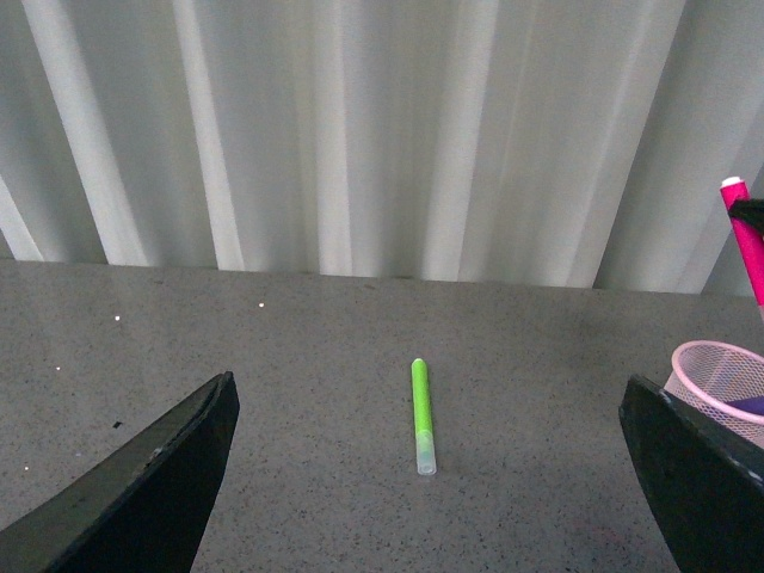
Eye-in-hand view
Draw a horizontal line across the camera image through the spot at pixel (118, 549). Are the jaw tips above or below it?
In the camera image, the jaw tips are above the spot at pixel (118, 549).
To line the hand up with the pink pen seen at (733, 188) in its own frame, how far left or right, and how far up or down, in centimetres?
It's 22.6 centimetres to the right and 2.7 centimetres down.
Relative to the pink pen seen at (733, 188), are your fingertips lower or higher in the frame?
The fingertips are lower in the frame.
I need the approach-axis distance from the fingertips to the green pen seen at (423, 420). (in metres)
Looks like 0.242 metres.
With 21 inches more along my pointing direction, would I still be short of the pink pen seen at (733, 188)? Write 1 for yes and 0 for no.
0
